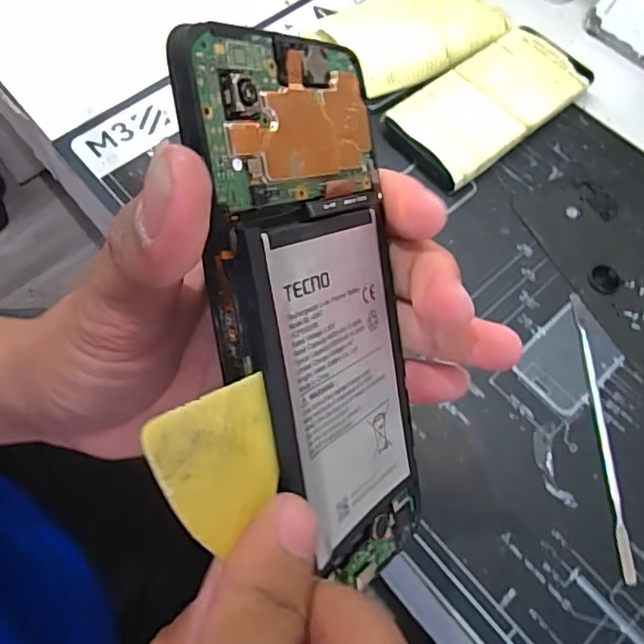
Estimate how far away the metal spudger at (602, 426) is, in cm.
33.4
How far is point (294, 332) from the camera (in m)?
0.15
